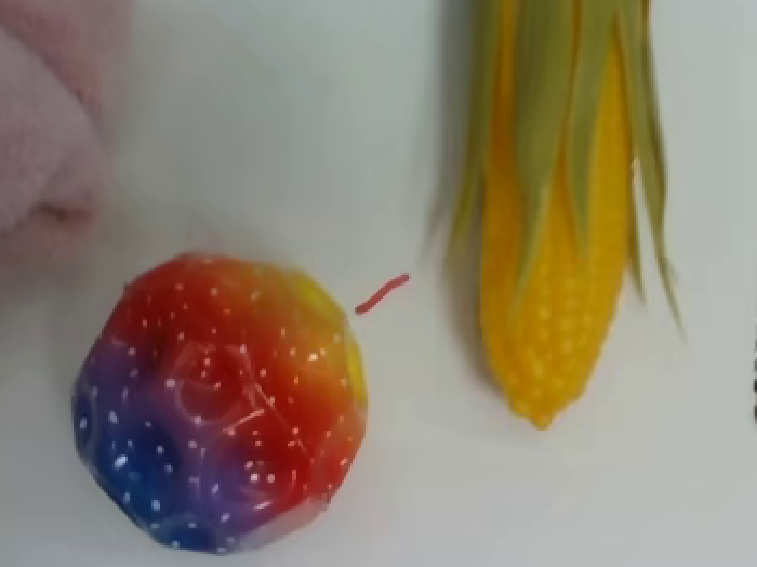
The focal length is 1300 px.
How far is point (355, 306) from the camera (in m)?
0.330
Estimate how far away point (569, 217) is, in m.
0.301
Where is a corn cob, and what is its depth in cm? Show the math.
Location: (563, 107)
Edge pixels: (474, 63), (649, 54)
Apparent span = √((649 - 474)² + (63 - 54)²) = 175 px
Physical span ≈ 4.2 cm
Distance = focal length · physical span / apparent span = 1300 · 4.2 / 175 = 31.2 cm
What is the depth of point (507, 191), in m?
0.306
